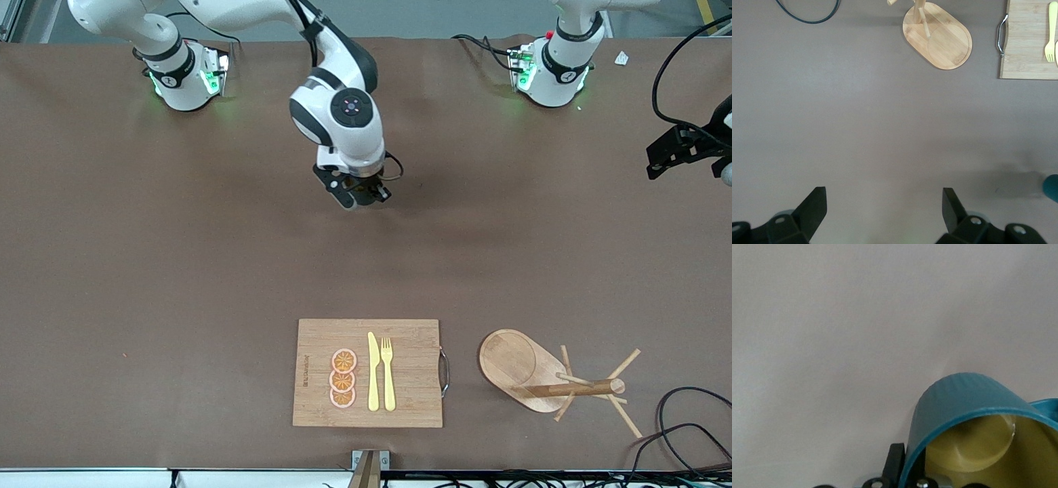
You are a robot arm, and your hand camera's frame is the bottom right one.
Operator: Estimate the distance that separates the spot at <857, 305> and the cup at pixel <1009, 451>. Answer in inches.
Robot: 6 in
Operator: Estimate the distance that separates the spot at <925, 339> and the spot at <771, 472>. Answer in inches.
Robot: 7 in
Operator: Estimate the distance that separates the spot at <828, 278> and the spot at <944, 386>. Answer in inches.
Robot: 5 in
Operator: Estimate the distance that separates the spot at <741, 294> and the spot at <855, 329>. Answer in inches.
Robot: 4 in
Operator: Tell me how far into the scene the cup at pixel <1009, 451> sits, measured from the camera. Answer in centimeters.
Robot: 19 cm
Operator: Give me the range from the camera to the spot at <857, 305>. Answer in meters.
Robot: 0.24 m
